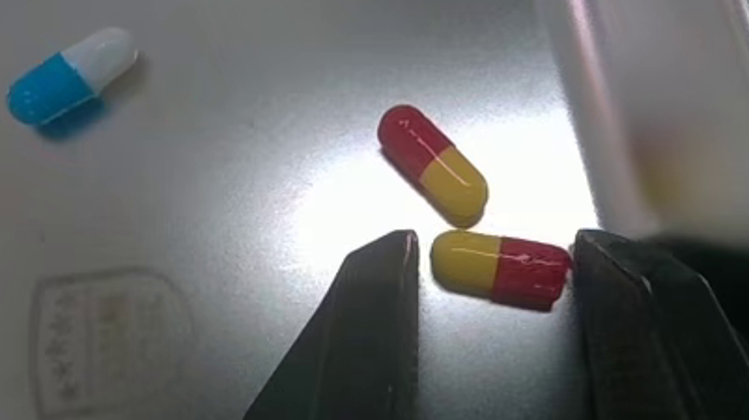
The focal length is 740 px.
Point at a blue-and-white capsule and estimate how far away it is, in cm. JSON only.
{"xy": [79, 71], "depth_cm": 11.1}
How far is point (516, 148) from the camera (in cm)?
11.3
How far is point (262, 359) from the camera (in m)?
0.106
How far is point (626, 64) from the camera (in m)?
0.112
